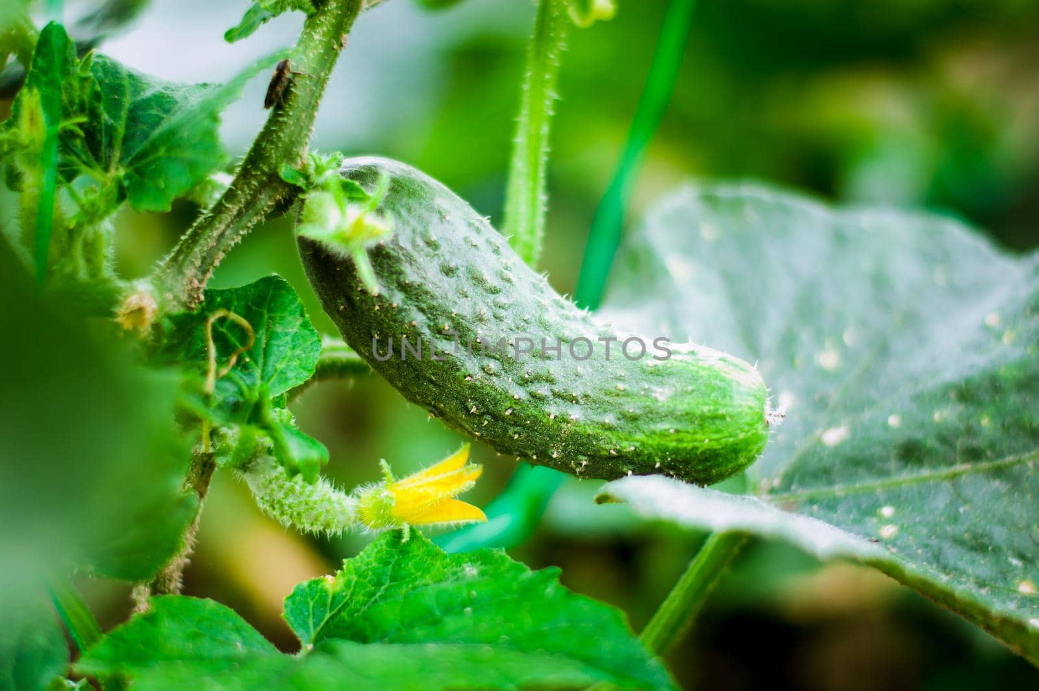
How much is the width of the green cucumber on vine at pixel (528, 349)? about 3.2 centimetres
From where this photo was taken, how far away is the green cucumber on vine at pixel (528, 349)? about 26.0 centimetres
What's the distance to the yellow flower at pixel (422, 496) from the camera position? about 24.9 centimetres
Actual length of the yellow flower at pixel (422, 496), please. about 2.4 centimetres
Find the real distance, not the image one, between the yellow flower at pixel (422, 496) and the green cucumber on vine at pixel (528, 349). about 3.5 centimetres
